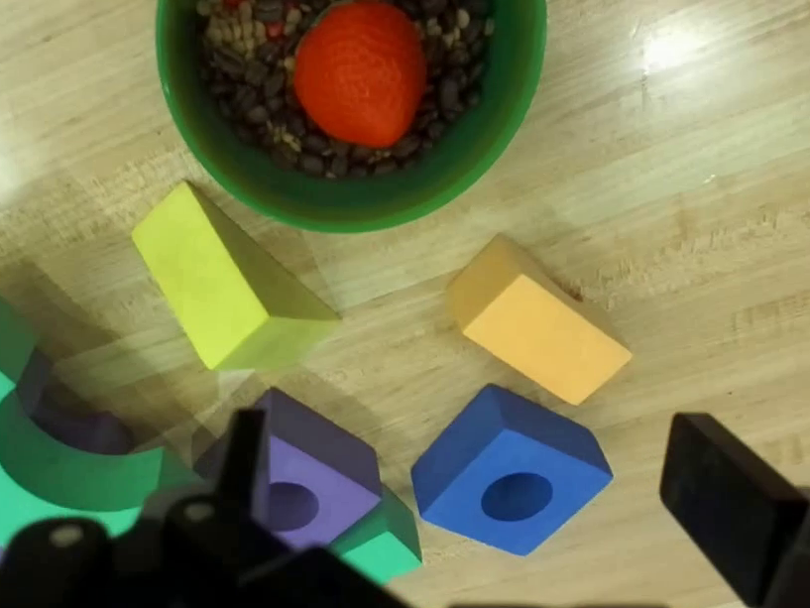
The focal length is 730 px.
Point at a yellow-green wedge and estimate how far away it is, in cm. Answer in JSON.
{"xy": [206, 279], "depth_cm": 30.5}
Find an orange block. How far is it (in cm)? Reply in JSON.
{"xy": [542, 333], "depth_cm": 31.9}
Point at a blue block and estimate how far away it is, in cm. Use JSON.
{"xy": [518, 496], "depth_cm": 39.4}
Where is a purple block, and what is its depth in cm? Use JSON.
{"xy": [335, 487], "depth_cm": 37.3}
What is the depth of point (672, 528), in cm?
46.8
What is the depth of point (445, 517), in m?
0.387
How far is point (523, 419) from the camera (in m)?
0.368
